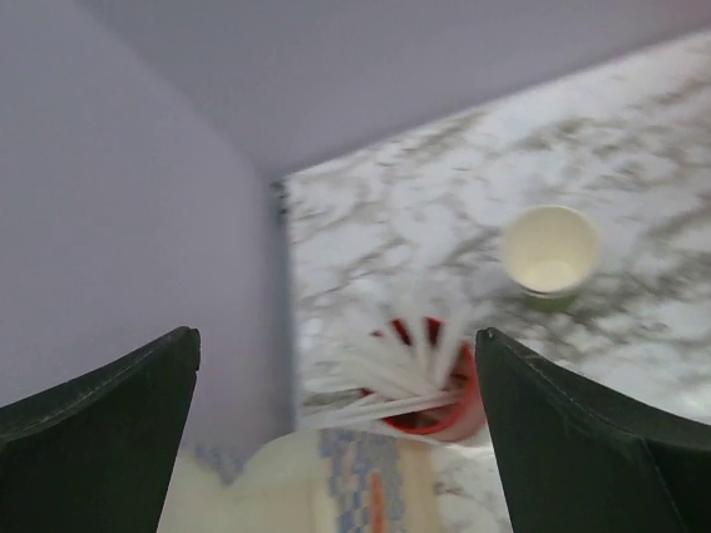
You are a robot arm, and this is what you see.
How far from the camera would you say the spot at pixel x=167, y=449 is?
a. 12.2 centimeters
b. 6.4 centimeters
a.
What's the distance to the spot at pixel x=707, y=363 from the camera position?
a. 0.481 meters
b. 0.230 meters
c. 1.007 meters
a.
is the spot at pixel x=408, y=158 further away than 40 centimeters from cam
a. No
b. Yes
b.
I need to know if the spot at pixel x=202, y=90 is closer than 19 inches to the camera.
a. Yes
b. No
b.
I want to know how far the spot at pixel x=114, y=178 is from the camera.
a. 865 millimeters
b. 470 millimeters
b.
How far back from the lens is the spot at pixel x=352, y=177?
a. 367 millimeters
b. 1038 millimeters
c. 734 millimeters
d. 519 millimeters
c.
